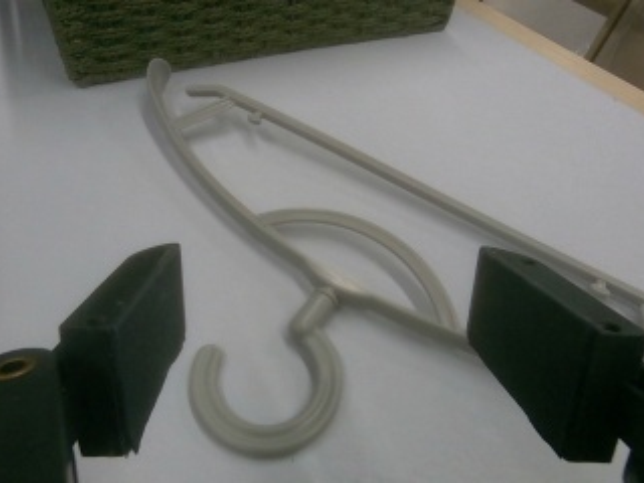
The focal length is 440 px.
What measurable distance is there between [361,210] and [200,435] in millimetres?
158

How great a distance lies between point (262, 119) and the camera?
322 millimetres

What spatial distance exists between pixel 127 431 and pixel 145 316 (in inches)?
0.77

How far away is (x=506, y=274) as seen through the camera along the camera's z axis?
93mm

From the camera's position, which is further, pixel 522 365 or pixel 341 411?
pixel 341 411

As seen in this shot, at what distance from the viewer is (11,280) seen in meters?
0.204

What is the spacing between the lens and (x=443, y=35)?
465 mm

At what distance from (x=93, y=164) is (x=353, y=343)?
19.7cm

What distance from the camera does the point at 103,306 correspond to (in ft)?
0.233

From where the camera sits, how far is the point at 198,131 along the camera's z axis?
0.998 feet

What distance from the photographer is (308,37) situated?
1.313ft

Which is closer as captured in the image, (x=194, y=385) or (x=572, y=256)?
(x=194, y=385)

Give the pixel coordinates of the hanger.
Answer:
[314, 258]

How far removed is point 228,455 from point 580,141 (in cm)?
34.0

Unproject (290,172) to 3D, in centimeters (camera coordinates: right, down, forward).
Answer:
(-2.1, -4.6, 28.7)

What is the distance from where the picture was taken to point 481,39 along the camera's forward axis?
0.467 meters

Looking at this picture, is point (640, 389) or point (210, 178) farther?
point (210, 178)

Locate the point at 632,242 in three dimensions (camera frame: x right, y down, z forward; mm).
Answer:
(189, 1, 281)
